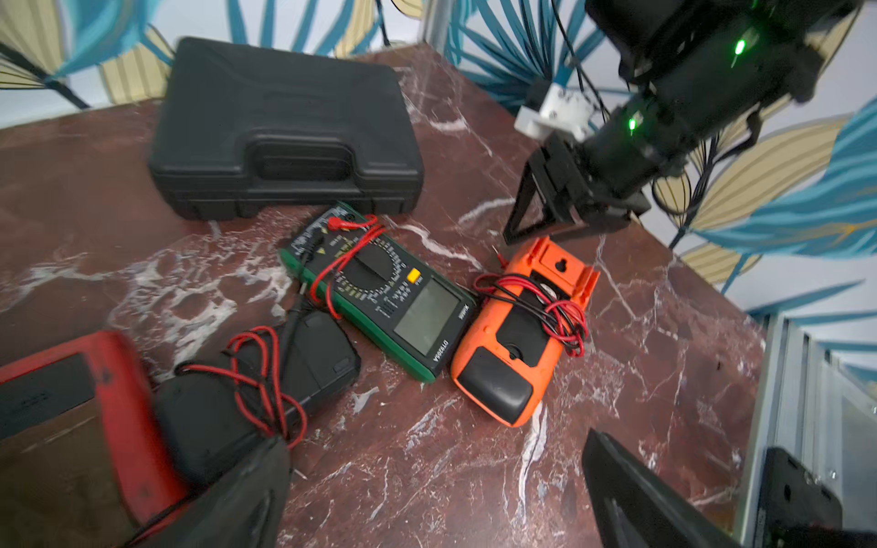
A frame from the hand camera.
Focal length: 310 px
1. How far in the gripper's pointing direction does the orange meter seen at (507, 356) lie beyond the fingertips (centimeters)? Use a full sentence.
The fingertips would come level with the orange meter seen at (507, 356) after a forward move of 13.9 centimeters.
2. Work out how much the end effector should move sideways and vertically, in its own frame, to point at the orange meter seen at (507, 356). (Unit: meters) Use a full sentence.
Aligning the claw with the orange meter seen at (507, 356) in the tool frame takes 0.059 meters right and 0.088 meters down.
